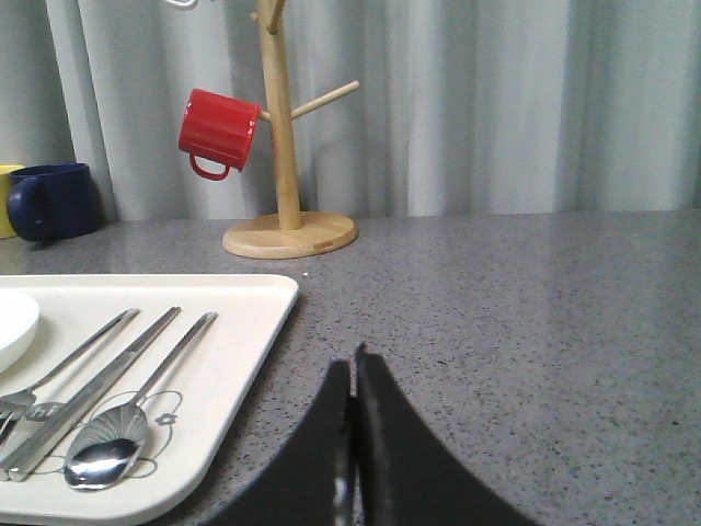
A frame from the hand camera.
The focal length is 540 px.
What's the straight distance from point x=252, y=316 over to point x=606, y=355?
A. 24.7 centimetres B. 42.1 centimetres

A

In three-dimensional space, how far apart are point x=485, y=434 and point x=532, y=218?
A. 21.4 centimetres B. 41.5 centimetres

B

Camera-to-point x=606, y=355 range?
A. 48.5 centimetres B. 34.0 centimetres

B

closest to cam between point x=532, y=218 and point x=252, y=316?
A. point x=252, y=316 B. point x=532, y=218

A

